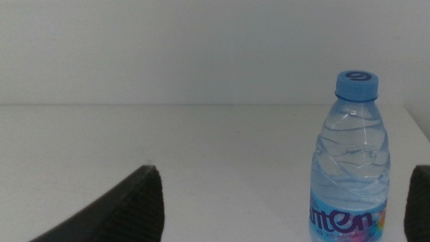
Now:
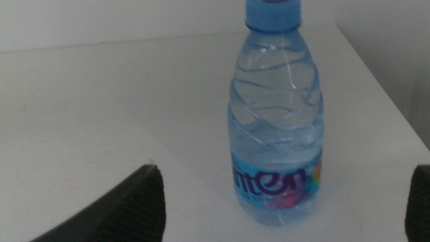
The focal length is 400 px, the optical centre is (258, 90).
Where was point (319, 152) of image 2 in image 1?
[384, 203]
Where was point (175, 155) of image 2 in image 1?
[259, 197]
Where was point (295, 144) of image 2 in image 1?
[365, 190]
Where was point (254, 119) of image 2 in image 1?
[334, 166]
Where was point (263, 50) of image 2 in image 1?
[346, 114]
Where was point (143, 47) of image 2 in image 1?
[234, 109]
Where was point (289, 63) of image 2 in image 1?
[365, 127]
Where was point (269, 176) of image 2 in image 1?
[342, 215]
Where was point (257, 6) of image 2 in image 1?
[345, 81]
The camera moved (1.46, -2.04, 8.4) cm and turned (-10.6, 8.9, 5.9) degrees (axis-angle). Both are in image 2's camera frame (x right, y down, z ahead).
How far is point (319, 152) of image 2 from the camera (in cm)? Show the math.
Match in image 1: (384, 203)
Lens distortion: small
With the camera's turn undone = (384, 203) rotated by (10.6, -8.9, -5.9) degrees = (322, 114)
Parallax in y = 114 - 152 = -38 px
Pixels from centre = 114 - 90 = 24 px
Depth = (focal length · move down - pixels from centre · move ahead) / parallax = (400 · (-2.04) - 24 · 8.4) / (-38) = (-816 - 201.6) / (-38) = -1017.6 / (-38) = 26.8 cm
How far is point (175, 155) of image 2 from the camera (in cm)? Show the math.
Match in image 1: (259, 197)
Lens distortion: small
With the camera's turn undone = (259, 197) rotated by (10.6, -8.9, -5.9) degrees = (204, 124)
Parallax in y = 124 - 155 = -31 px
Pixels from centre = 124 - 90 = 34 px
Depth = (focal length · move down - pixels from centre · move ahead) / parallax = (400 · (-2.04) - 34 · 8.4) / (-31) = (-816 - 285.6) / (-31) = -1101.6 / (-31) = 35.5 cm
